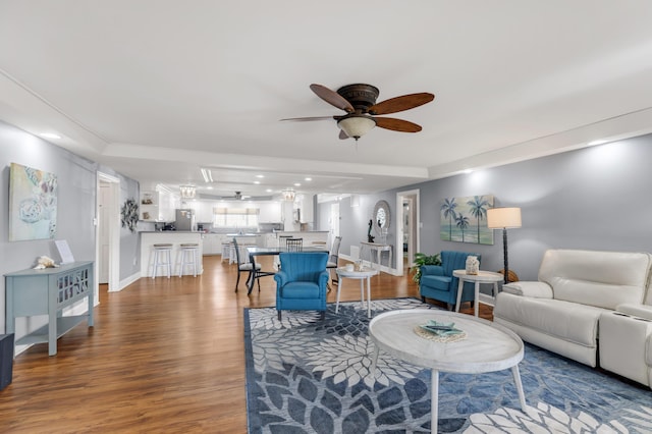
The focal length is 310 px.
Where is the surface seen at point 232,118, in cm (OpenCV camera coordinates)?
(-98, -104, 328)

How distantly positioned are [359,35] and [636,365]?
3.16 metres

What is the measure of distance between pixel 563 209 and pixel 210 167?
5.09 m

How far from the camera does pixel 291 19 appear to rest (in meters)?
1.71

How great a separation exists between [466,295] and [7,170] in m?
5.49

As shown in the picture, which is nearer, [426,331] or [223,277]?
[426,331]

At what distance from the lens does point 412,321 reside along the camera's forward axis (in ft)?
8.89

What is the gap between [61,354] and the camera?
302 centimetres

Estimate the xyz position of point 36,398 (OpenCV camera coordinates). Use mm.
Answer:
(-2104, 1320, 2250)

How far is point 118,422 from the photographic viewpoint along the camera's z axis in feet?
6.49

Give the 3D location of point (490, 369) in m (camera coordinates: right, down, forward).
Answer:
(0.98, 0.91, 1.85)

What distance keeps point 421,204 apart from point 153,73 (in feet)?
18.4

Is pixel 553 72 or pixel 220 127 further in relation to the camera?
pixel 220 127

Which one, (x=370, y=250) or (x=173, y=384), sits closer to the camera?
(x=173, y=384)

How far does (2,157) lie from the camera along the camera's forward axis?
287 centimetres

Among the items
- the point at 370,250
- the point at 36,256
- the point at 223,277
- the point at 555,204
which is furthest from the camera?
the point at 370,250

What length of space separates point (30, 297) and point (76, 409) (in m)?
1.49

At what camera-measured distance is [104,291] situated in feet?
18.4

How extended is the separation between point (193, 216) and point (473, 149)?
7.57 m

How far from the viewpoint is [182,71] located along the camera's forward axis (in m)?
2.29

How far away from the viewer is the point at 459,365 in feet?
6.04

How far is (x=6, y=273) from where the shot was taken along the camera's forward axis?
2.91 metres

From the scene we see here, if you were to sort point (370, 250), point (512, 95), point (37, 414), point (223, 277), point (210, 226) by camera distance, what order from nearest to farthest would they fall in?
point (37, 414) < point (512, 95) < point (223, 277) < point (370, 250) < point (210, 226)
